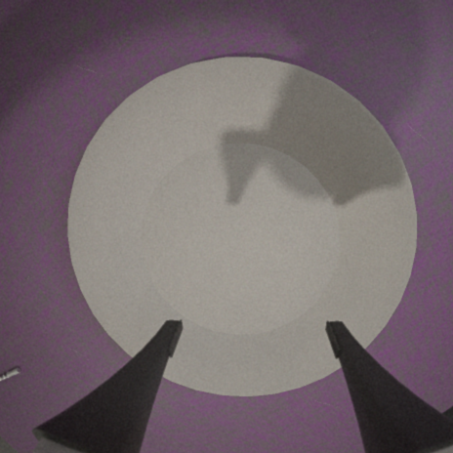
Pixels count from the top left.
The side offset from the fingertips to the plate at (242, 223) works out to 0.8 cm to the left.
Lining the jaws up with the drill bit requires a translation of 30.2 cm to the left and 16.6 cm down.
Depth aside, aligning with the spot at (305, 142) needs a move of 3.0 cm to the right and 7.2 cm up.
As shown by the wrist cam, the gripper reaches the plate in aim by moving up.
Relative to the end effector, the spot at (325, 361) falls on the right.
